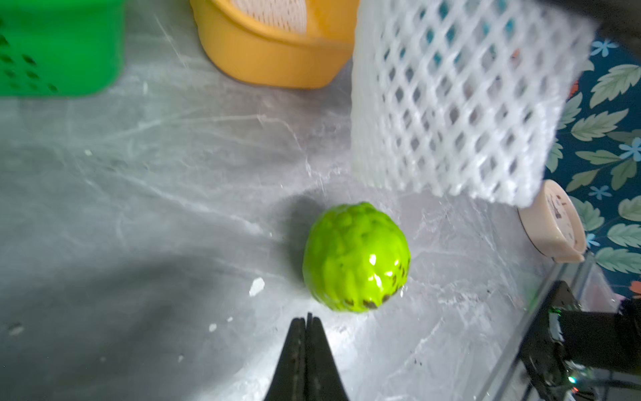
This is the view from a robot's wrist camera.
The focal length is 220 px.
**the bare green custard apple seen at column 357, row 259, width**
0.070 meters.

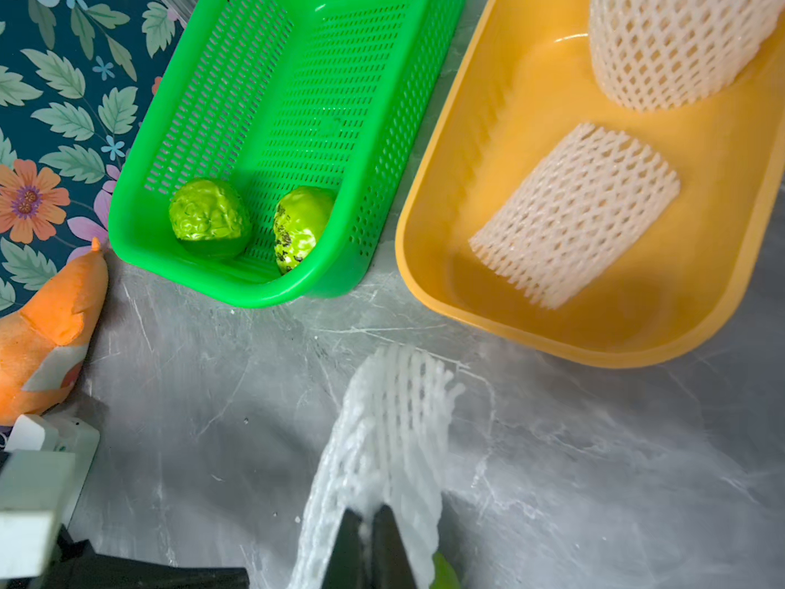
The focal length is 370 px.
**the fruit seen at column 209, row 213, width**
0.070 meters.

